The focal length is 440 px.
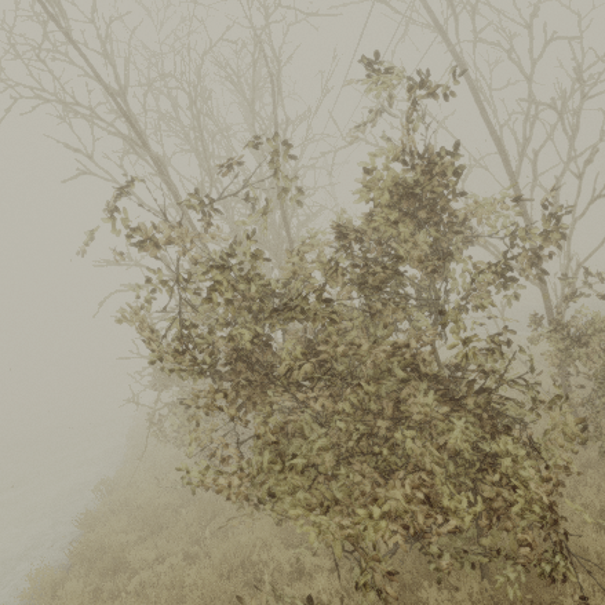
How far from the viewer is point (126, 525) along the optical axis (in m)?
8.99

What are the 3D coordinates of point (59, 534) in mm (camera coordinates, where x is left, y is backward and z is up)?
(6091, -11152, -5797)

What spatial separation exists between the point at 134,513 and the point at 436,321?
8.50m

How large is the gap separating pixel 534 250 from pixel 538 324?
8.89 feet

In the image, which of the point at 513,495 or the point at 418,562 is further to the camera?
the point at 418,562

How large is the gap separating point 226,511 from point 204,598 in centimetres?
304

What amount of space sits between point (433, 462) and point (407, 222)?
2.38 m

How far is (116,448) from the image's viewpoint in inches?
769

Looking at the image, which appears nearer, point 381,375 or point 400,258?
point 400,258

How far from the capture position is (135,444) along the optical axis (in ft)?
57.2

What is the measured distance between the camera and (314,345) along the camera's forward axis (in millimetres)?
5208

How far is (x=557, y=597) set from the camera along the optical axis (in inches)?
207

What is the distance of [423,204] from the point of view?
4416 millimetres

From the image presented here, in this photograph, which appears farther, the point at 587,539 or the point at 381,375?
the point at 587,539

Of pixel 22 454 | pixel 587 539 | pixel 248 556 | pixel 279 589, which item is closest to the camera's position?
pixel 587 539

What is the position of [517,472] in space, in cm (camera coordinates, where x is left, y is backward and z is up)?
(-211, -443, -166)

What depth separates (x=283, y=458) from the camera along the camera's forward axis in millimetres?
4201

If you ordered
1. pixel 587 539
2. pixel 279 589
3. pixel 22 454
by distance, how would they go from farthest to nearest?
pixel 22 454 → pixel 279 589 → pixel 587 539

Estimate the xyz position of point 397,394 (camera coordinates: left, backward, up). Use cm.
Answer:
(-109, -517, -107)

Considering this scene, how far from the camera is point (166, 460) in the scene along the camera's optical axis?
45.4 ft

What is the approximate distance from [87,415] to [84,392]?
3025 centimetres

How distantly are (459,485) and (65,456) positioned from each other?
21.6 m

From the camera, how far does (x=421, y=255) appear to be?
4102mm
